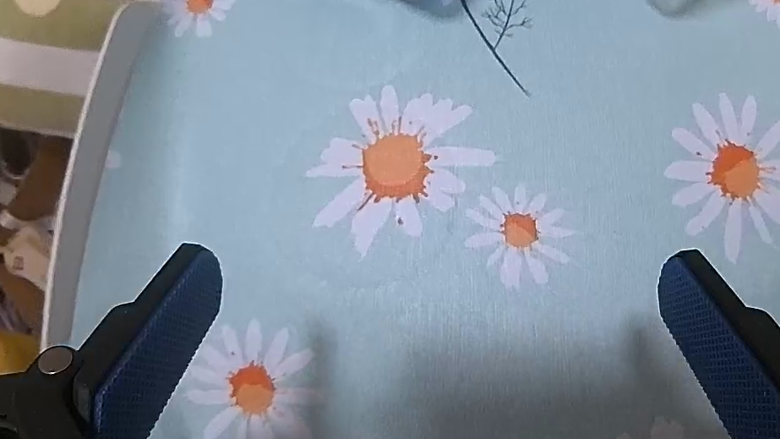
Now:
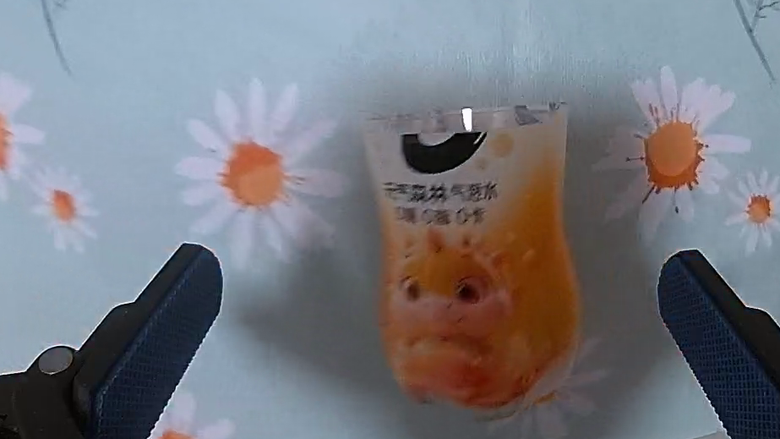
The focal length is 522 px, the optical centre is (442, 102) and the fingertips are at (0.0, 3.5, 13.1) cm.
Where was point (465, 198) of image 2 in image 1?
out of view
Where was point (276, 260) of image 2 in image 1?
[762, 243]
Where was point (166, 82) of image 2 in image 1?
[644, 99]
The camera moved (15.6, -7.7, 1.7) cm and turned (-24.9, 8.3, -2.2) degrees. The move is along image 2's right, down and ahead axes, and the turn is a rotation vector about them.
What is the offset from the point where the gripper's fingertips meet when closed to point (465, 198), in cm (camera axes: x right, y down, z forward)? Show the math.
Match in image 1: out of view, so can't triangulate
Depth ≈ 12.3 cm
Right of the camera = (x − centre x) × depth ÷ focal length = (465 − 442) × 12.3 ÷ 522 = 0.5 cm
Down from the camera = (y − centre y) × depth ÷ focal length = (198 − 102) × 12.3 ÷ 522 = 2.3 cm
Offset = (right, down, depth) − fingertips = (0.5, 2.3, 12.3) − (0.0, 3.5, 13.1) = (0.5, -1.2, -0.8) cm
Between the fingers? maybe
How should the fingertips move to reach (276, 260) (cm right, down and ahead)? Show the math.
Match in image 1: (762, 243)
Lens distortion: too large to triangulate
Depth ≈ 17.4 cm
Right of the camera ≈ -5.9 cm
Down from the camera ≈ 5.6 cm
Offset = (right, down, depth) − fingertips = (-5.9, 5.6, 17.4) − (0.0, 3.5, 13.1) = (-5.9, 2.1, 4.3) cm
Between the fingers? no
